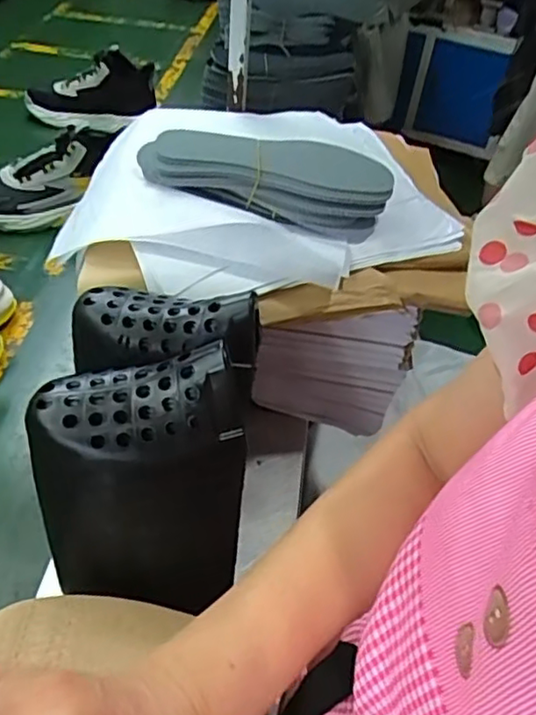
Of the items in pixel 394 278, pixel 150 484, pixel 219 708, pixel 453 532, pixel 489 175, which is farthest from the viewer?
pixel 489 175

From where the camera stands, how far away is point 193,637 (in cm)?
28.3

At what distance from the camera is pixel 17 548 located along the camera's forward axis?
2.073ft

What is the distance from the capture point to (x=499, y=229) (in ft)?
0.867

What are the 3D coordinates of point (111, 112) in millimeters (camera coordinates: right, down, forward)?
(-318, -498, 1280)

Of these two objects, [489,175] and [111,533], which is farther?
[489,175]

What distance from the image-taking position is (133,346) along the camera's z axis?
0.498 m

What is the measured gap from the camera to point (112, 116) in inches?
50.15

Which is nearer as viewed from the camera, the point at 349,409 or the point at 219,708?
the point at 219,708

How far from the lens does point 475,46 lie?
2.581m

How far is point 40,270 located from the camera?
935mm

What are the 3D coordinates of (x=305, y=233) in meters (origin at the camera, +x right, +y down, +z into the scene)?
(0.038, -0.127, 0.645)

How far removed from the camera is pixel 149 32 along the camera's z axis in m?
1.814

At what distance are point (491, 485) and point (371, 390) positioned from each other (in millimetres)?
503

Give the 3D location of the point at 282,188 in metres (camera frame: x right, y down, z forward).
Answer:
(0.014, -0.168, 0.629)

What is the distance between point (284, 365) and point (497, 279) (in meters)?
0.462

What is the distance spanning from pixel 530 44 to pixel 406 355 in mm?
1703

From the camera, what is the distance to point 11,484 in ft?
2.280

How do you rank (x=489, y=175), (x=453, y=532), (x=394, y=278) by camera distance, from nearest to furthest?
(x=453, y=532), (x=394, y=278), (x=489, y=175)

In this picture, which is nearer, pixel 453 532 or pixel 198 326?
pixel 453 532

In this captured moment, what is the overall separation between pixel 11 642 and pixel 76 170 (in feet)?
2.557

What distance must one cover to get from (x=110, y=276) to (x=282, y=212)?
0.183 metres

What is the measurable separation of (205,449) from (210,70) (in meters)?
0.921
